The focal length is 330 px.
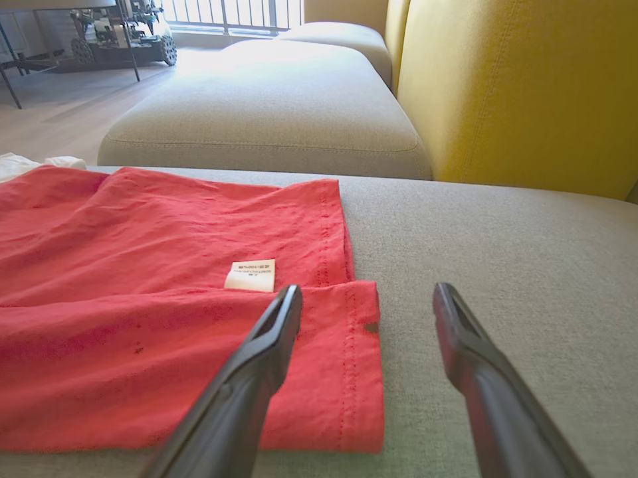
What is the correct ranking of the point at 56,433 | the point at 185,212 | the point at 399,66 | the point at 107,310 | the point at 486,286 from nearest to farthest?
1. the point at 56,433
2. the point at 107,310
3. the point at 486,286
4. the point at 185,212
5. the point at 399,66

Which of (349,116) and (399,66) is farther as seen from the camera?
(399,66)

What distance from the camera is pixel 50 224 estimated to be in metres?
0.255

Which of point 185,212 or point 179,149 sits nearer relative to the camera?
point 185,212

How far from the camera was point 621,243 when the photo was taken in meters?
0.258

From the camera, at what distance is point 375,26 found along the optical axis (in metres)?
2.353

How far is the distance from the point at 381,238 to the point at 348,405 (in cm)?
14.0

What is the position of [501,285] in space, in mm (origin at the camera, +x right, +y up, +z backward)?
(123, -31, -207)

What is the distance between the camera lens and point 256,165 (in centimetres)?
54.9

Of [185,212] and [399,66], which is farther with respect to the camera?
[399,66]

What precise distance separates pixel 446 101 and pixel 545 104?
17.6cm

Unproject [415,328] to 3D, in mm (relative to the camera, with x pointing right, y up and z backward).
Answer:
(54, -51, -177)

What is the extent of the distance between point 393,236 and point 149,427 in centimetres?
18.9

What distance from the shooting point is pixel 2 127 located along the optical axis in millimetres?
1587

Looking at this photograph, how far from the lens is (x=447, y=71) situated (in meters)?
0.579

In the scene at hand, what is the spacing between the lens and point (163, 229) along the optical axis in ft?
0.764

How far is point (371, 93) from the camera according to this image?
76.4cm

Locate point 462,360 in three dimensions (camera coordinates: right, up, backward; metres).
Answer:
(0.035, -0.030, -0.074)

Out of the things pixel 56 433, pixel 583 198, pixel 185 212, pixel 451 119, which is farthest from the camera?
pixel 451 119

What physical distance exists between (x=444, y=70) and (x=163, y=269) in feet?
1.992

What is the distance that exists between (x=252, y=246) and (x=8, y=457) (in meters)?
0.149

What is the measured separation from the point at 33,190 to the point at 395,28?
1.680m

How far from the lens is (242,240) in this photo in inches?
9.22
